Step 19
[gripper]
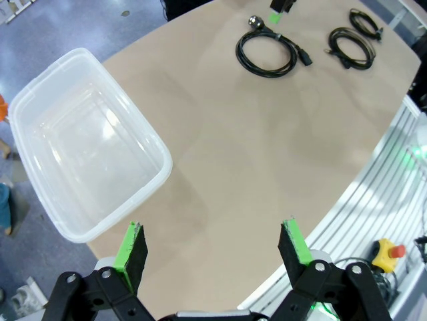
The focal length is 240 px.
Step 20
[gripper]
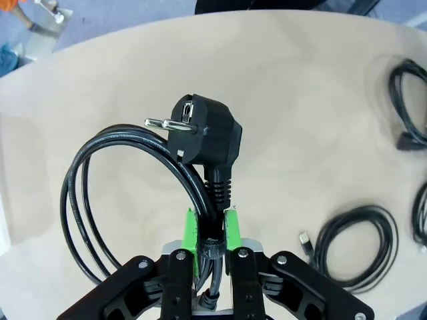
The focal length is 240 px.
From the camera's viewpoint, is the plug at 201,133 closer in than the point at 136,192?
yes
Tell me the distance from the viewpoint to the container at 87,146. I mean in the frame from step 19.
about 45.1 centimetres
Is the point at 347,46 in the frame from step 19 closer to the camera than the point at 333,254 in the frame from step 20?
no
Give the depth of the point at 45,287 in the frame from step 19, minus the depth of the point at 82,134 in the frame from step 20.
79.2 centimetres
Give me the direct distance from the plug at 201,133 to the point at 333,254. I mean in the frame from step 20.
about 31.9 centimetres
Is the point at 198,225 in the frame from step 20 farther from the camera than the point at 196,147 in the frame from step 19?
no
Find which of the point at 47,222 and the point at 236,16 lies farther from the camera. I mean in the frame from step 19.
the point at 47,222
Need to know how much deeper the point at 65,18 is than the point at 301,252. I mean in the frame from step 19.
about 162.5 centimetres
